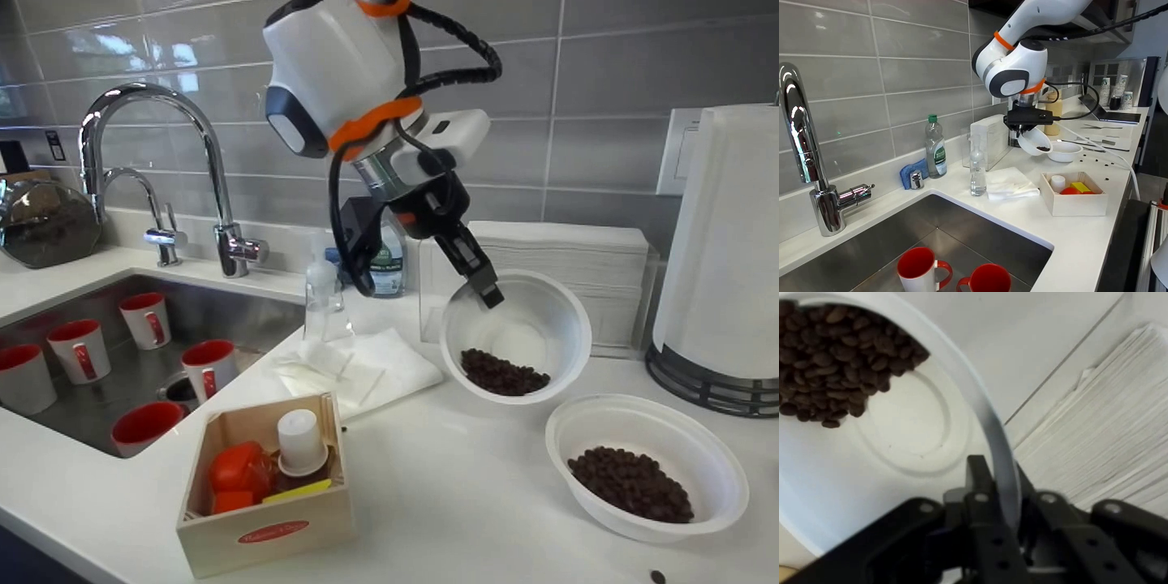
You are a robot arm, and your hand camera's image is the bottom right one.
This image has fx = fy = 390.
1. I need to know which is nearer the camera, the spot at pixel (1123, 373) or the held bowl at (801, 475).
held bowl at (801, 475)
2. Between the spot at pixel (811, 312) and the spot at pixel (1092, 379), which is further from where the shot was taken?
spot at pixel (1092, 379)
3. Check which of the spot at pixel (821, 461) and the spot at pixel (1164, 357) is farther from the camera.
spot at pixel (1164, 357)
4. What's the range from the camera to the spot at pixel (1116, 396) (centimetres)? Round it. Digits only.
26
5. does the camera sit more than 7 centimetres from the spot at pixel (1055, 518)
Return a boolean.
True
6. What's the spatial distance between the held bowl at (801, 475) and the spot at pixel (1055, 518) (centimetres)? Round it. Digits only.
14
